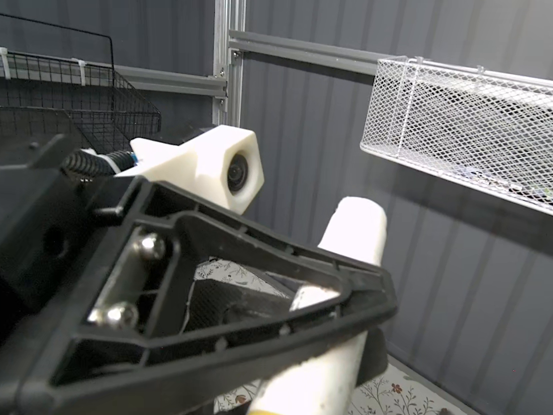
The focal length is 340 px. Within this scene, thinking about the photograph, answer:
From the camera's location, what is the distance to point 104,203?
0.102 metres

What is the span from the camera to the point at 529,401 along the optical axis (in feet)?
1.437

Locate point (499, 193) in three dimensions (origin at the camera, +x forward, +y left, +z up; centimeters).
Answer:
(32.8, -24.1, 1.5)

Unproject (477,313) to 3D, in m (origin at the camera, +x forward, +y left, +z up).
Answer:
(0.480, -0.322, -0.160)

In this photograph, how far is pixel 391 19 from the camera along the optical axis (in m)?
0.520

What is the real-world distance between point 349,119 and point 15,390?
593 mm

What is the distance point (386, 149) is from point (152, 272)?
1.250ft

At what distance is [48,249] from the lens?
0.089 m

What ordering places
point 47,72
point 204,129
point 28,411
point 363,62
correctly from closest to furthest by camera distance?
point 28,411 < point 204,129 < point 363,62 < point 47,72

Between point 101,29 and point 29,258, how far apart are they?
65.7 cm

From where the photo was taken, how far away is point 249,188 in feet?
0.602

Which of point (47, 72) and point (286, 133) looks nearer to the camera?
point (47, 72)

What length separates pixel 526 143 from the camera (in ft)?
1.100

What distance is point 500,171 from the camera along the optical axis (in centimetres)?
34.8

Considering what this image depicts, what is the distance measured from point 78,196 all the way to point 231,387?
0.200ft

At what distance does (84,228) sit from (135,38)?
663 millimetres

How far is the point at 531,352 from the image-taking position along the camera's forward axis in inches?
16.86

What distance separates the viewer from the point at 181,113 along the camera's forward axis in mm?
760

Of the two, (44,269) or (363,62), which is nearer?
(44,269)

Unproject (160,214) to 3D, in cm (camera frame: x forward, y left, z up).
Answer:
(11.1, 3.4, -0.3)

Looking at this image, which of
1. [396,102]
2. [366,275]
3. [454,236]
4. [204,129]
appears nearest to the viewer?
[366,275]

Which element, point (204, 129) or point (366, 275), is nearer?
point (366, 275)

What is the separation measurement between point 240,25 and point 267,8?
0.078m
